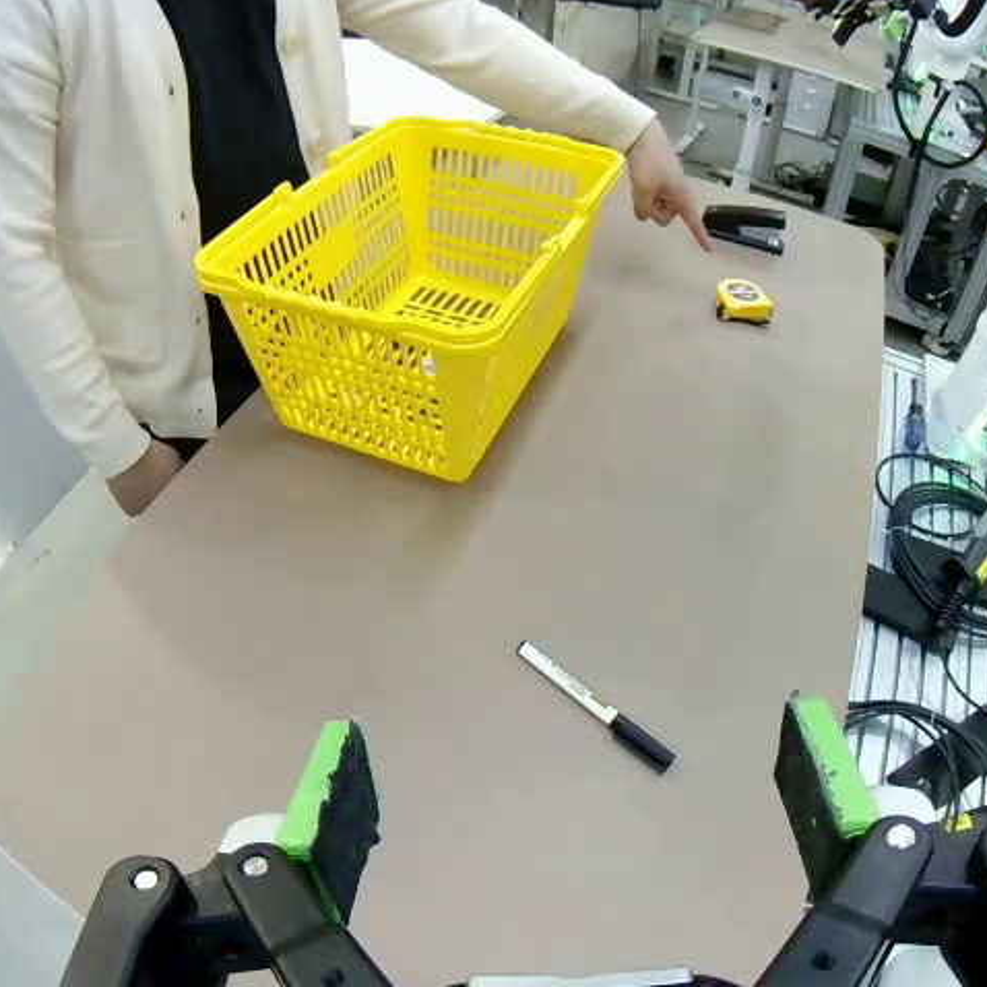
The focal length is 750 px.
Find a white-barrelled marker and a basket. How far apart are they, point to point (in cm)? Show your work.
White-barrelled marker: pixel (645, 748), depth ~ 48.4 cm
Basket: pixel (397, 290), depth ~ 79.7 cm
Difference in the image plane ~ 46.3 cm
Depth difference = 79.7 - 48.4 = 31.3 cm
Straight-line distance = sqrt(difference in the image plane**2 + depth difference**2) = sqrt(46.3**2 + 31.3**2) = 55.9 cm
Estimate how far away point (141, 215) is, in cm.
55.6
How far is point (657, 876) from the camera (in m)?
0.434
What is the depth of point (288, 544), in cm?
58.4
